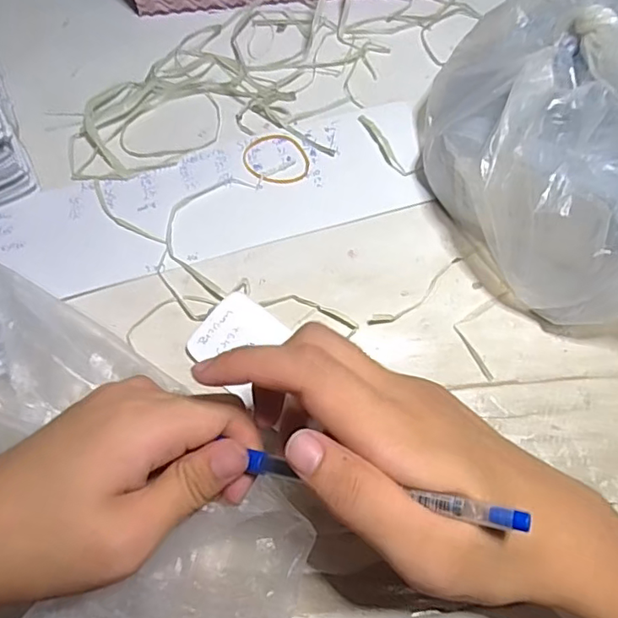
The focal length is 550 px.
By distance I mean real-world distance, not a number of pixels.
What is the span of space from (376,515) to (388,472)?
0.64 inches

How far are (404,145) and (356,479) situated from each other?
0.914 ft

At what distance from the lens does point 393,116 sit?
41.4cm

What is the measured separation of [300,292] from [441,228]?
0.361 feet

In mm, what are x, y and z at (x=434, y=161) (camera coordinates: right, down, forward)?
(83, -97, 364)

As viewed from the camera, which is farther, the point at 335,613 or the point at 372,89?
the point at 372,89

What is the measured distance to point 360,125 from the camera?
41.2 cm

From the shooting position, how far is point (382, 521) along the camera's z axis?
0.192 metres

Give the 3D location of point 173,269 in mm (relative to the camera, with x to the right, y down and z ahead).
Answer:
(-88, -26, 359)

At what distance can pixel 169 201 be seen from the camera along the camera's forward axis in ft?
1.255

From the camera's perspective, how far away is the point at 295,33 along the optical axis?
0.450 metres

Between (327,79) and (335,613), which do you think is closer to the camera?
(335,613)

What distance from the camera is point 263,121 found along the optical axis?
413 mm

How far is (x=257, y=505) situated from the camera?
0.848 feet

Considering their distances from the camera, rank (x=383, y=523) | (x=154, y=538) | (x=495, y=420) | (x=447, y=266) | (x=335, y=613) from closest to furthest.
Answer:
(x=383, y=523), (x=154, y=538), (x=335, y=613), (x=495, y=420), (x=447, y=266)

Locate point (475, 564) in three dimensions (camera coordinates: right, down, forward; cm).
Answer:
(5.9, 9.0, 19.4)

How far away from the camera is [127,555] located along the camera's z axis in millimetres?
208

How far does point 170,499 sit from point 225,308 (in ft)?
0.469

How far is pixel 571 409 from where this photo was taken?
331 mm

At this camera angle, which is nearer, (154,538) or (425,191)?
(154,538)

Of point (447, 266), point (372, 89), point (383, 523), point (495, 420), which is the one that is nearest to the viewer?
point (383, 523)

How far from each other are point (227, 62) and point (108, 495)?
344mm
